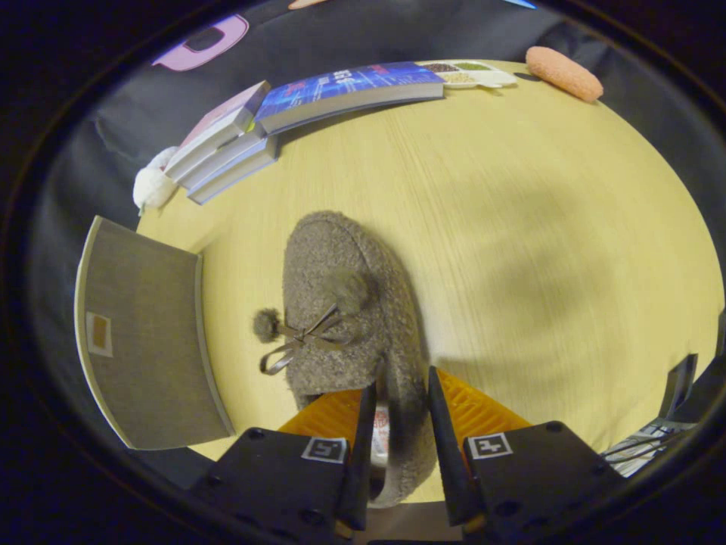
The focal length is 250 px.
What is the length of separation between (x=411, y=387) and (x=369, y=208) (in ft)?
0.591

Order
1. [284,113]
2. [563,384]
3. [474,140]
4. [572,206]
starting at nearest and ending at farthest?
[563,384], [572,206], [474,140], [284,113]

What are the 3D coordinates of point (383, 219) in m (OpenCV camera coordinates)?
(0.018, -0.056, 0.221)

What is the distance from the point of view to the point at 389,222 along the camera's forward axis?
0.218 meters

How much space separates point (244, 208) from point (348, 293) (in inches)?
9.72

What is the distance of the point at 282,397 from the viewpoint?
0.683 feet

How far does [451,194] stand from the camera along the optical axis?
0.205 metres

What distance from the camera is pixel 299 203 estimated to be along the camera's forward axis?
0.262 metres

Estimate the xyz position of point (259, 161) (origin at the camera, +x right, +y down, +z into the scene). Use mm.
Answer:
(-153, -178, 297)

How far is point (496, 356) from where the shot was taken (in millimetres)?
159

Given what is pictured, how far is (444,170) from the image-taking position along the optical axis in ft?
0.706

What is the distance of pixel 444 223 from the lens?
20.0 cm

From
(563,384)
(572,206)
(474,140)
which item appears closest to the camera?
(563,384)

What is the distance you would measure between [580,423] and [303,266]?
27.7cm

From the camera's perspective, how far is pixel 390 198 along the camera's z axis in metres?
0.225

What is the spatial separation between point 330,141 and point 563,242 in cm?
29.6

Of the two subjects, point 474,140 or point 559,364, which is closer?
point 559,364

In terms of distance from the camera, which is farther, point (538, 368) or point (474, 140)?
point (474, 140)

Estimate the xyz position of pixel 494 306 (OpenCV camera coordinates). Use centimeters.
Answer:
(10.0, 3.0, 16.9)

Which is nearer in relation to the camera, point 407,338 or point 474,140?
point 407,338

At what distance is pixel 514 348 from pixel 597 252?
0.125 metres

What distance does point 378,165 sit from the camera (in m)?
0.243

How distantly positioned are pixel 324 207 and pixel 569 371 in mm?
289
